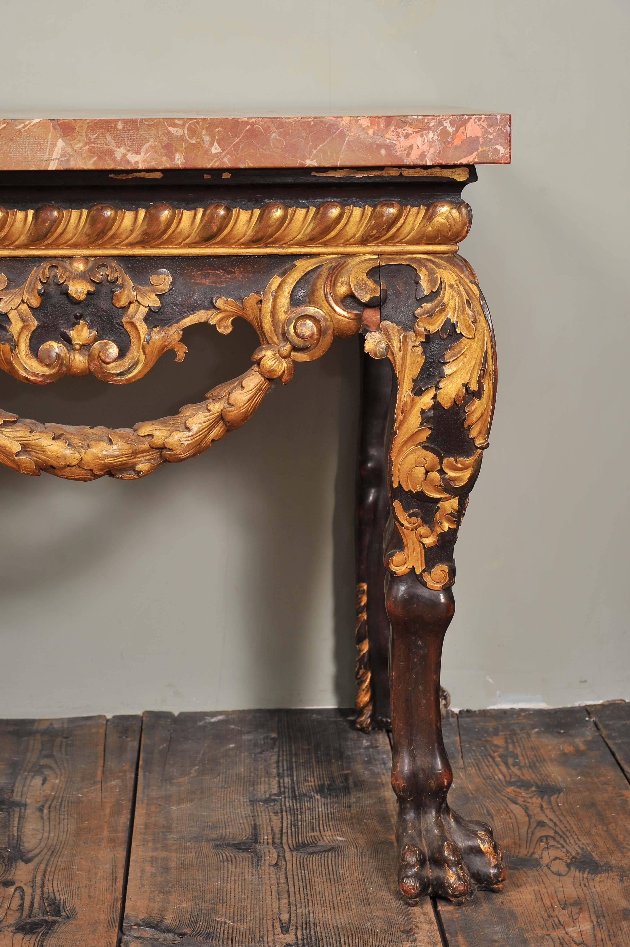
breadth of the hairy paw foot: 0.13 m
the dark mahogany leg at (422, 553) length: 0.69 m
direct distance the hairy paw foot at (445, 855)–the dark mahogany leg at (422, 553): 0.34 m
